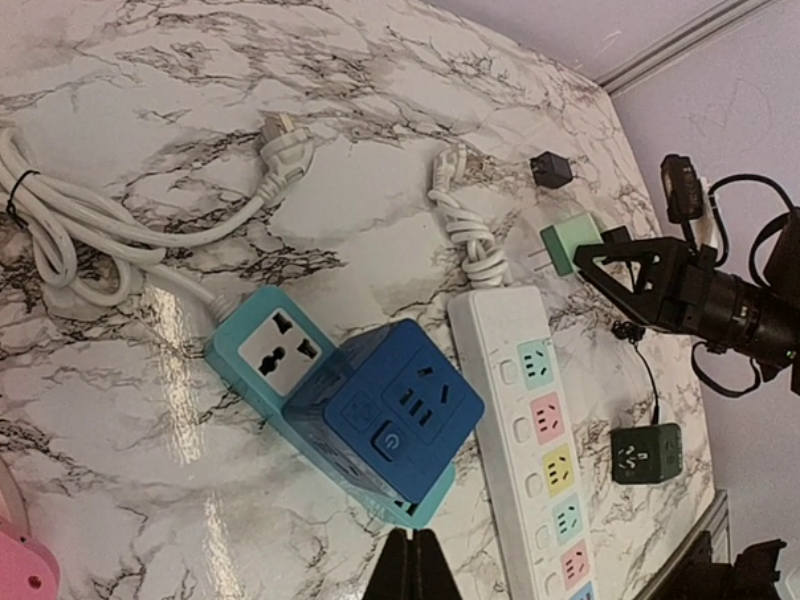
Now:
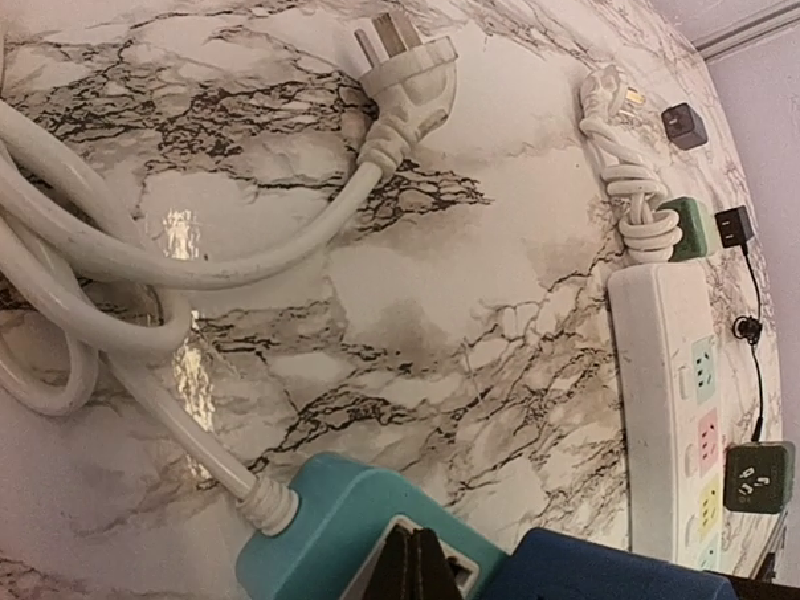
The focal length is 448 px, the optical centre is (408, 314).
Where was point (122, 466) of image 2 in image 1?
[139, 415]
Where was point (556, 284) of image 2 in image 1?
[398, 311]
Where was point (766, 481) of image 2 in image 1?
[644, 456]
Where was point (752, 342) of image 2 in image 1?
[633, 342]
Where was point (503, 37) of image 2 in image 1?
[367, 141]
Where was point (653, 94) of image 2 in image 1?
[524, 146]
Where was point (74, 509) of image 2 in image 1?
[115, 437]
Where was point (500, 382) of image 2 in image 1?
hidden
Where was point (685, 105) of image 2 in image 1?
[548, 153]
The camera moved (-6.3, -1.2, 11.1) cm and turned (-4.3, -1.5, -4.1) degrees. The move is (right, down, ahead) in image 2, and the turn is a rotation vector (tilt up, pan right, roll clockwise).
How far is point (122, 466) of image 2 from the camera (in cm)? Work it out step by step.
Match in image 1: (139, 415)
Lens distortion: too large to triangulate
Depth ≈ 9.2 cm
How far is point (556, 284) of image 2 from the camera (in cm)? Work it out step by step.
Match in image 1: (398, 311)
Lens distortion: small
Without the rotation = (398, 311) rotated by (4.3, 1.5, 4.1) degrees = (411, 277)
Disparity in x = 411 - 556 = -145 px
Pixels from centre = 411 - 408 = 3 px
Depth = (focal length · move right - pixels from centre · move ahead) / disparity = (448 · (-6.3) - 3 · 11.1) / (-145) = (-2822.4 - 33.3) / (-145) = -2855.7 / (-145) = 19.7 cm
